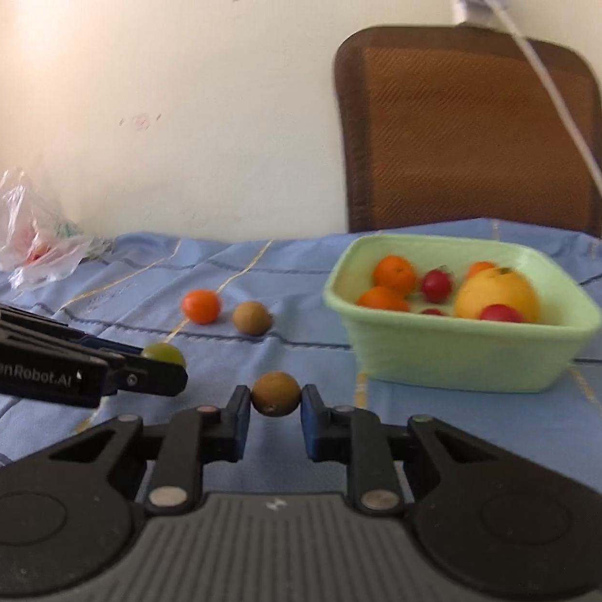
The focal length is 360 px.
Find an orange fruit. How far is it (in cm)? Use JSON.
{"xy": [392, 272], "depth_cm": 28.1}
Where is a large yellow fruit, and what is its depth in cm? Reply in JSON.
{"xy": [499, 285], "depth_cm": 18.5}
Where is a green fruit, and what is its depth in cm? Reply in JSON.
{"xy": [160, 350], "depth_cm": 19.6}
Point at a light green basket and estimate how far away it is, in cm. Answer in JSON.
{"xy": [427, 350], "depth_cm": 17.3}
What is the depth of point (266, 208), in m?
0.504
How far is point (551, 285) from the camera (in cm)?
21.0
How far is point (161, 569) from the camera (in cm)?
3.9
